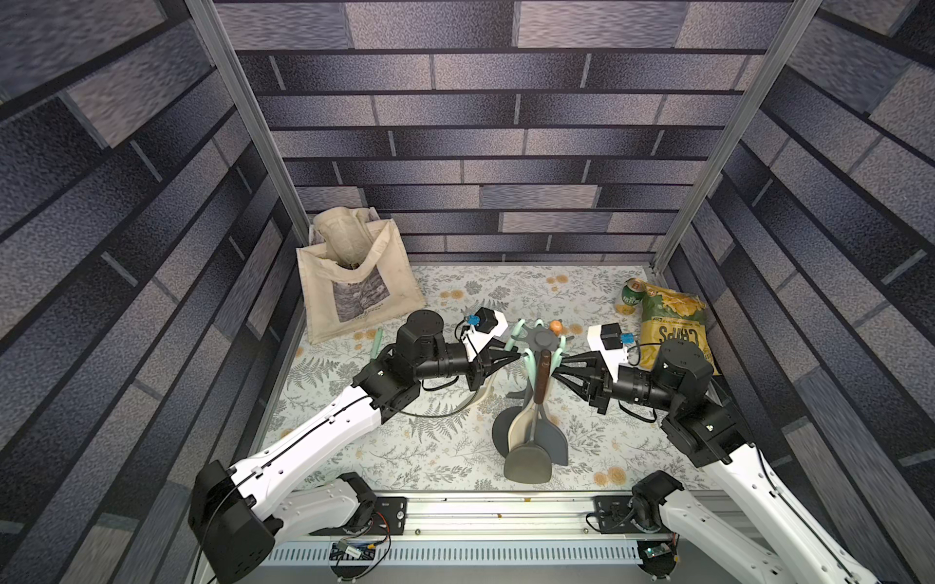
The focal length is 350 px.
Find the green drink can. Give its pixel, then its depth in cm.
(634, 288), 102.2 cm
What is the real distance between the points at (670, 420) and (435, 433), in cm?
54.5
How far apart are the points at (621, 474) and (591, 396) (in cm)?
35.9
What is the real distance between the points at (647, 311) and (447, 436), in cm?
66.2
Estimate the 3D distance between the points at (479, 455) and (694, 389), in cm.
51.5
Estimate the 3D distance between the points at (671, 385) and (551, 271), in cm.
73.6
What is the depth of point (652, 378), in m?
0.54
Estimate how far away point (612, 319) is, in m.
1.09
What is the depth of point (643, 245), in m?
1.23
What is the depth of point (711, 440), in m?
0.48
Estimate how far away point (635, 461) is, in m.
0.83
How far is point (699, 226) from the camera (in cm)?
106.2
